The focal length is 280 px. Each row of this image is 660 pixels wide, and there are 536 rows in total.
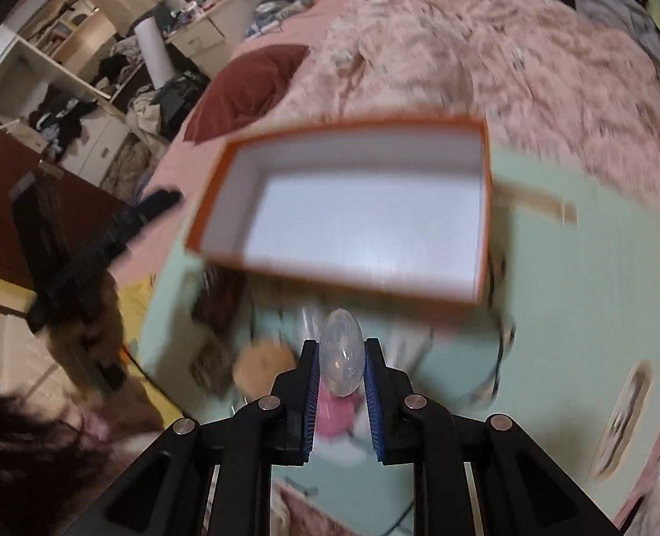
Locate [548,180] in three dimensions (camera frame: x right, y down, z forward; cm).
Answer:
(18.5, -7.7, 17.8)

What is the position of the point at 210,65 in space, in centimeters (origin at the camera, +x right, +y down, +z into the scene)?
(-70.3, -116.9, 120.3)

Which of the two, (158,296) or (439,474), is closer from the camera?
(439,474)

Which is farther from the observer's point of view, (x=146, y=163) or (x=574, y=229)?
(x=146, y=163)

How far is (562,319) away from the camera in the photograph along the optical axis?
148 millimetres

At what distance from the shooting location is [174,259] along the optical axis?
1.108ft

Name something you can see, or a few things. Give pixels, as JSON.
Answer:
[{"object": "clear plastic capsule", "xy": [340, 357]}]

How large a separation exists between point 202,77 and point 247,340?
5.901 ft

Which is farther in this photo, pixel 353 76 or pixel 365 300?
pixel 353 76

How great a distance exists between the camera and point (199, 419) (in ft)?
0.808

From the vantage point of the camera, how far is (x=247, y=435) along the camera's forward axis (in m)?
0.061

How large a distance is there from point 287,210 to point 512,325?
22.5 cm

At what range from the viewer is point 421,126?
0.183 m

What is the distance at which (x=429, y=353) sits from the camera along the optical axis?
18.4cm

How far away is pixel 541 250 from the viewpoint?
168mm

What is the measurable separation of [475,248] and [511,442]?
16.4 cm

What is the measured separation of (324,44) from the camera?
64.3cm

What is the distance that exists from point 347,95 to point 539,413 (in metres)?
0.728
